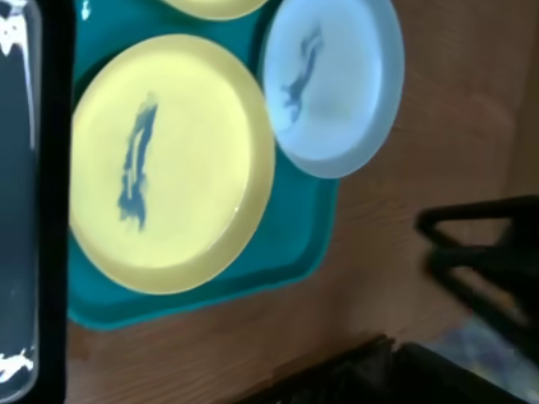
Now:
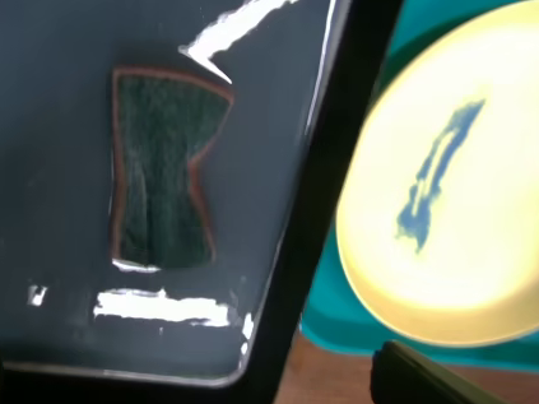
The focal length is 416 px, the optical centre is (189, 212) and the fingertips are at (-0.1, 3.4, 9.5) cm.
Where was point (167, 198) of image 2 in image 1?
out of view
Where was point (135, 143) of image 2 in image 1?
out of view
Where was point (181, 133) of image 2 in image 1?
out of view
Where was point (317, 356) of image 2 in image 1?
[101, 338]
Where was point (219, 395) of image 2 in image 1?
out of view
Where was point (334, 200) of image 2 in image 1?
[66, 201]
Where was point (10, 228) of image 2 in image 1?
out of view
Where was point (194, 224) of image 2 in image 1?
out of view
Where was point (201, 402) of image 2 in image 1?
out of view
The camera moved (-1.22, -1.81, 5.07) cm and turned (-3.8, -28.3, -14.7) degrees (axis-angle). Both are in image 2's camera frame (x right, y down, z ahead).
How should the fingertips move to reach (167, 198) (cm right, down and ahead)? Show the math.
Match in image 1: out of view, so can't triangulate
Estimated depth ≈ 21.2 cm
Right of the camera = (x − centre x) × depth / focal length = (167 − 189) × 21.2 / 416 = -1.1 cm
Down from the camera = (y − centre y) × depth / focal length = (198 − 212) × 21.2 / 416 = -0.7 cm
From the fingertips = (right, down, depth) − fingertips = (-1.1, -0.7, 21.2) − (-0.1, 3.4, 9.5) = (-1.0, -4.1, 11.7) cm
Between the fingers? no
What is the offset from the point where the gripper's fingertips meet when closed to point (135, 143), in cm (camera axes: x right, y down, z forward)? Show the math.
Match in image 1: out of view, so can't triangulate
Estimated depth ≈ 20.2 cm
Right of the camera = (x − centre x) × depth / focal length = (135 − 189) × 20.2 / 416 = -2.6 cm
Down from the camera = (y − centre y) × depth / focal length = (143 − 212) × 20.2 / 416 = -3.4 cm
From the fingertips = (right, down, depth) − fingertips = (-2.6, -3.4, 20.2) − (-0.1, 3.4, 9.5) = (-2.5, -6.8, 10.7) cm
Between the fingers? no
